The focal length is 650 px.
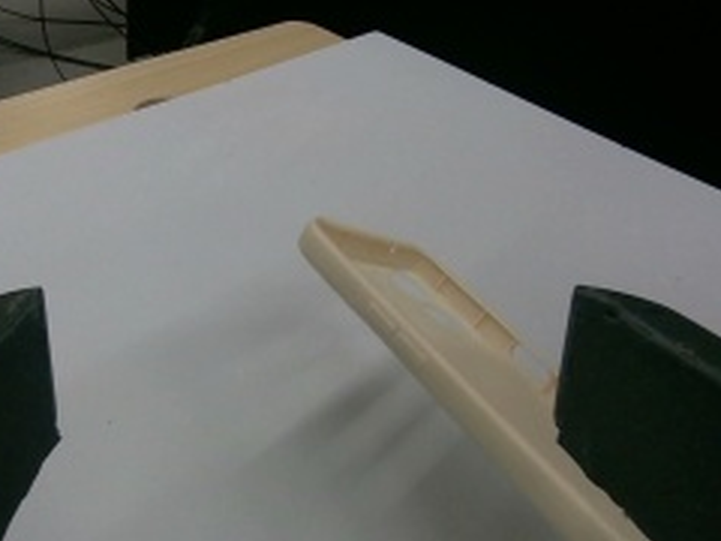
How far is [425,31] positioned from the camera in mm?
1209

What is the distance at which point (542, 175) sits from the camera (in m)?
0.49

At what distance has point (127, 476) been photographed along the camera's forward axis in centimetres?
24.9

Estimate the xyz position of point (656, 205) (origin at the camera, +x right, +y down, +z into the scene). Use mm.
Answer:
(201, -44, 488)

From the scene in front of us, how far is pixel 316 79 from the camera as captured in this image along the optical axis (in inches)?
20.98

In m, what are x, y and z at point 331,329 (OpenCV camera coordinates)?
(-0.016, 0.030, 0.338)

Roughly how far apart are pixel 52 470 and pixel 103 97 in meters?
0.34

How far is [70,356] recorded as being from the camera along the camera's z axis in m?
0.28

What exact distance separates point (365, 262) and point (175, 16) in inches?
54.51

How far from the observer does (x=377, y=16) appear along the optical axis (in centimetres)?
125.7

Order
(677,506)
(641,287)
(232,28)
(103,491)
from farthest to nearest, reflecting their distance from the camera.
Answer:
1. (232,28)
2. (641,287)
3. (103,491)
4. (677,506)

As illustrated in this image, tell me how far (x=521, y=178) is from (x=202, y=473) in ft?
1.05

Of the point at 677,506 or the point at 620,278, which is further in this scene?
the point at 620,278

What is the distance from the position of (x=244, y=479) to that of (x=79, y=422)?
7.4cm

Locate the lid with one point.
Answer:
(431, 311)

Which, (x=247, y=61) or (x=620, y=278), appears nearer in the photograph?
(x=620, y=278)

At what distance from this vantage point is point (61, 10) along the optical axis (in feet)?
5.98

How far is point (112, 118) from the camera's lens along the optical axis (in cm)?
43.2
